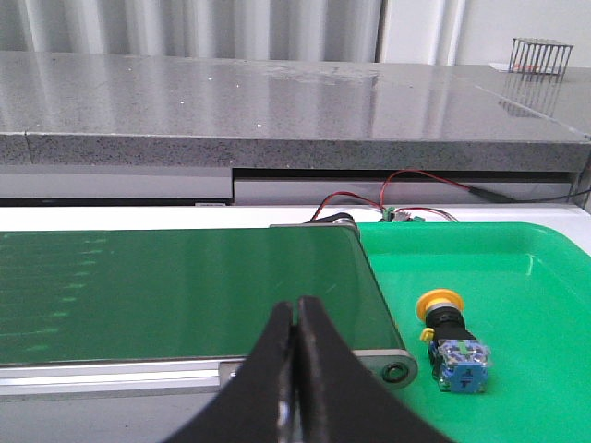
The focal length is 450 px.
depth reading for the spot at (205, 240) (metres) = 0.368
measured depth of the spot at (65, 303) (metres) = 0.294
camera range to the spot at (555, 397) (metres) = 0.319
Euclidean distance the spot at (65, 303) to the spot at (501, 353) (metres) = 0.320
